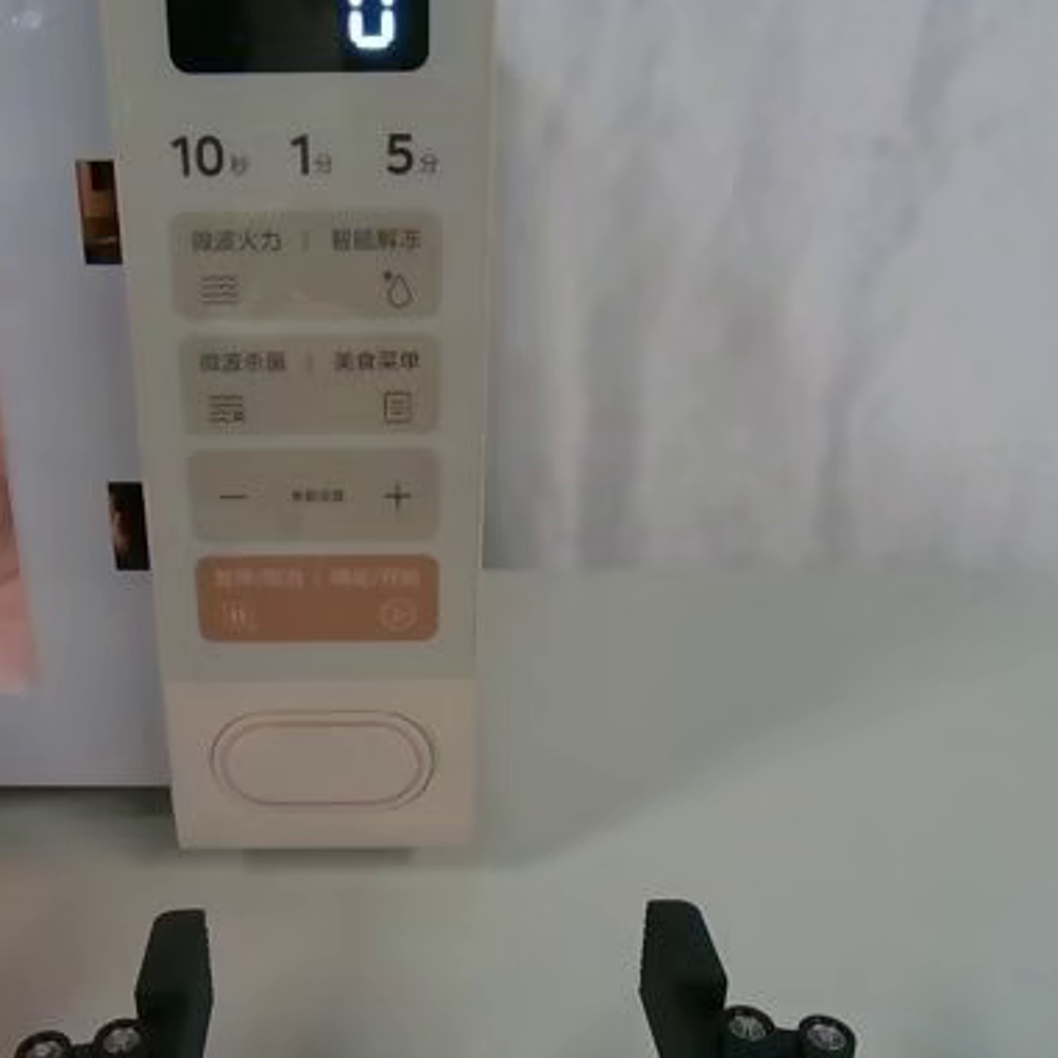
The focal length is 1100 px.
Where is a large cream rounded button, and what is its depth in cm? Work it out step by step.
Position in the image: (316, 761)
Opposite edges: (210, 760), (432, 760)
Span in the image = 432 - 210 = 222 px
True span ~ 5.8 cm
Distance from the camera = focal length * true span / span in the image = 1100 * 5.8 / 222 = 28.7 cm
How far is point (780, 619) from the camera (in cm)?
45.8
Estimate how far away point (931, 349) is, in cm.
54.2
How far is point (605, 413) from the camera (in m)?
0.557
